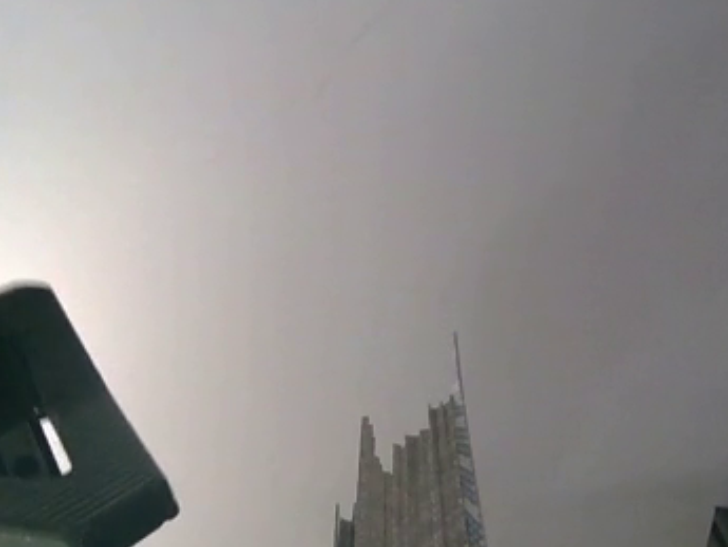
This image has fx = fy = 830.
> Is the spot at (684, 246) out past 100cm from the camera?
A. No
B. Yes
A.
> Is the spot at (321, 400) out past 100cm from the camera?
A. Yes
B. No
B.
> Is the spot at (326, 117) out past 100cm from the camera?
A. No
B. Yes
A.
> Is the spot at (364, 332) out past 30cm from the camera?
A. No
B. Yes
B.
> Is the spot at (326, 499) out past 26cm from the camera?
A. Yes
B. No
A.
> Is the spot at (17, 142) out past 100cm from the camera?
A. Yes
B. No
B.
